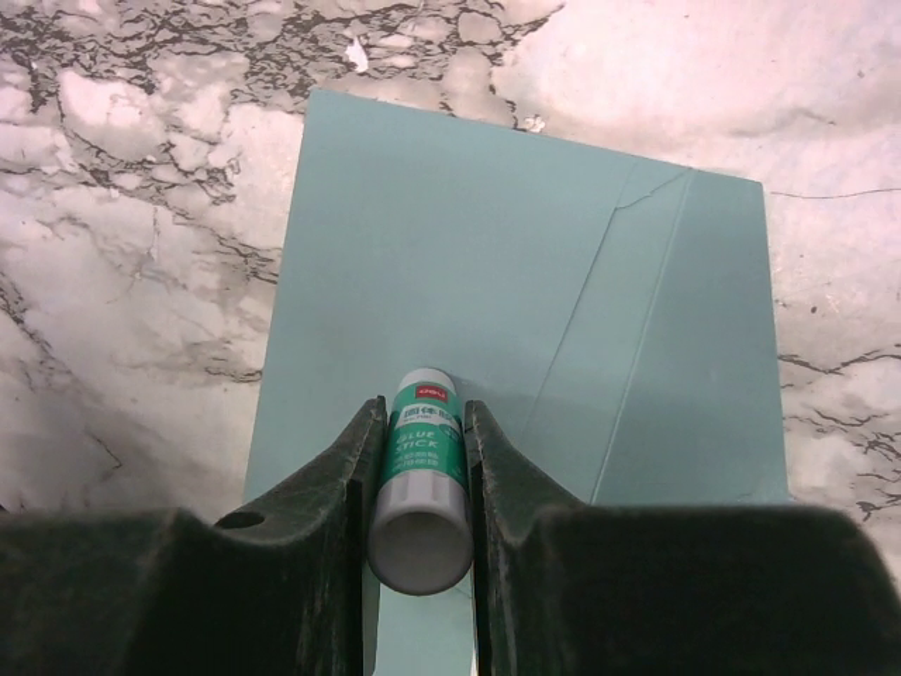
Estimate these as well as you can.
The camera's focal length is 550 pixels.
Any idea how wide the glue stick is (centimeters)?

1.7 centimeters

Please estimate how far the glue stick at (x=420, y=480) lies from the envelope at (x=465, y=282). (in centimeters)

7.4 centimeters

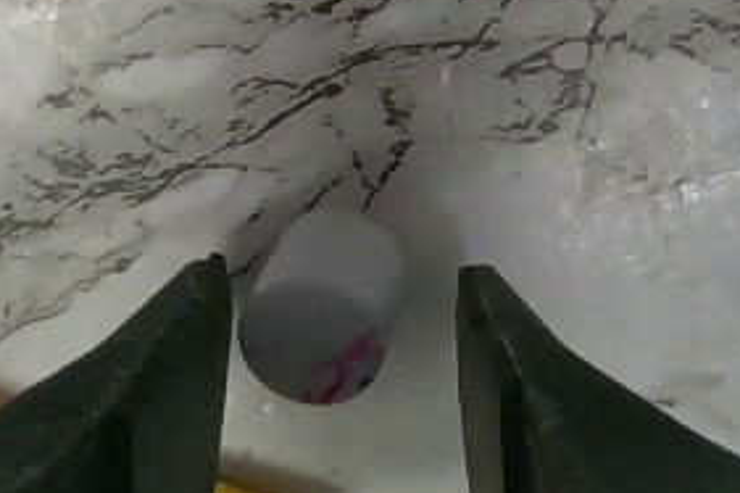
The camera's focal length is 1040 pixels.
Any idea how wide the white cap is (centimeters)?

2.0 centimeters

